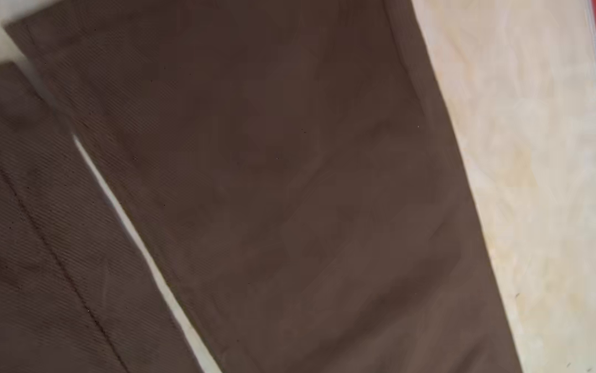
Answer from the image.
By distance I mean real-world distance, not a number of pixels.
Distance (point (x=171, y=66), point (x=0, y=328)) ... 13.1 cm
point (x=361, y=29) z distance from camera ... 24.8 cm
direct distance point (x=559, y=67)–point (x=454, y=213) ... 19.9 cm
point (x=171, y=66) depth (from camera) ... 20.5 cm
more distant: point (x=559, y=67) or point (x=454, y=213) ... point (x=559, y=67)
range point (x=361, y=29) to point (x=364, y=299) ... 17.0 cm
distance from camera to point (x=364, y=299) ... 25.1 cm
